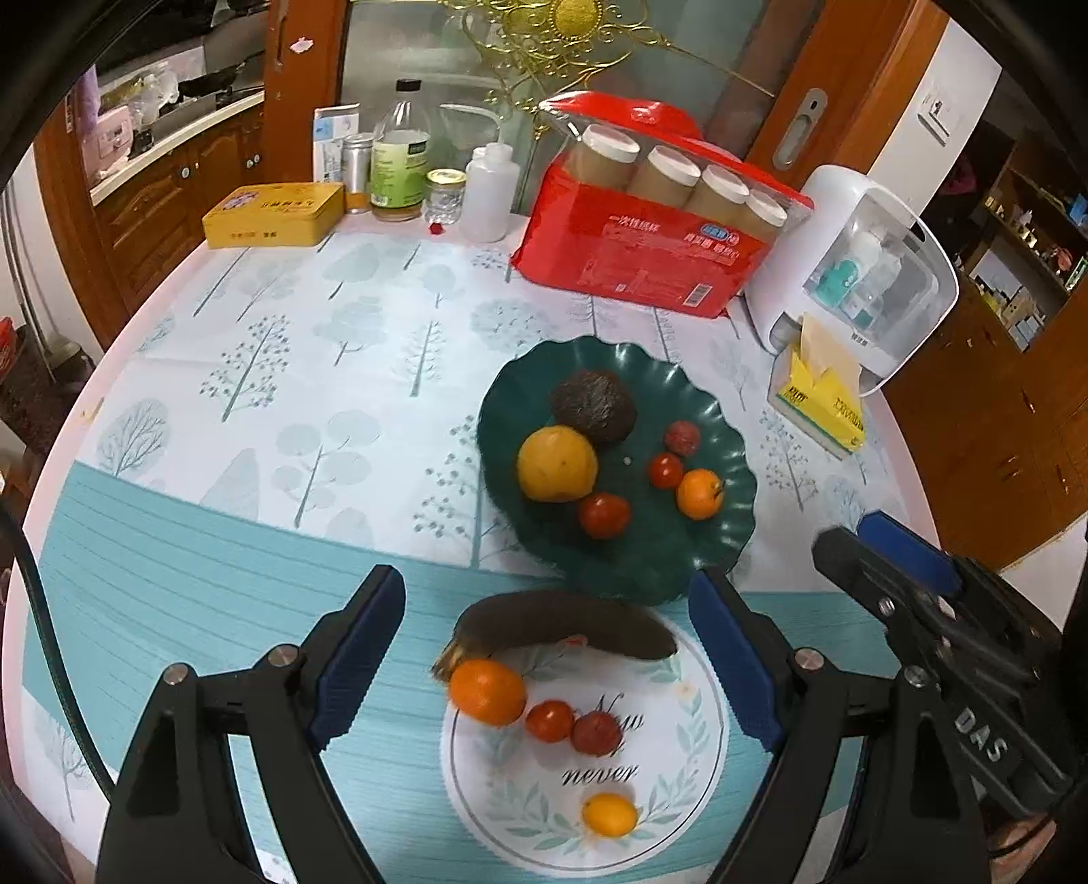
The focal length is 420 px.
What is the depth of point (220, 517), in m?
0.234
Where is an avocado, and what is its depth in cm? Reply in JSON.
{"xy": [595, 403], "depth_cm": 29.5}
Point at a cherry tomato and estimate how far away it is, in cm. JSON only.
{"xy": [602, 514], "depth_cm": 28.1}
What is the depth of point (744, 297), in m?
0.581
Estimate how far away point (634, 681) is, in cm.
25.3
